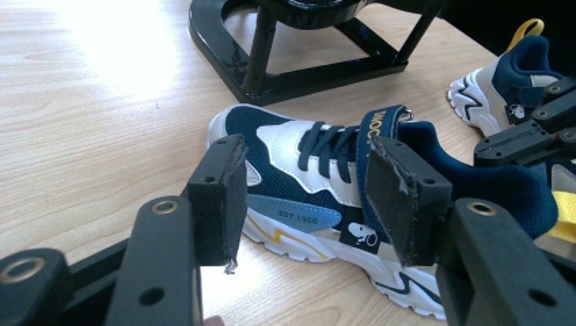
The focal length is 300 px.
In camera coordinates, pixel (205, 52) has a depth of 31.1 centimetres.
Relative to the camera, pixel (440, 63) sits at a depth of 47.2 centimetres.
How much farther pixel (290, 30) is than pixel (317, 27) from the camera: 17.0 centimetres.
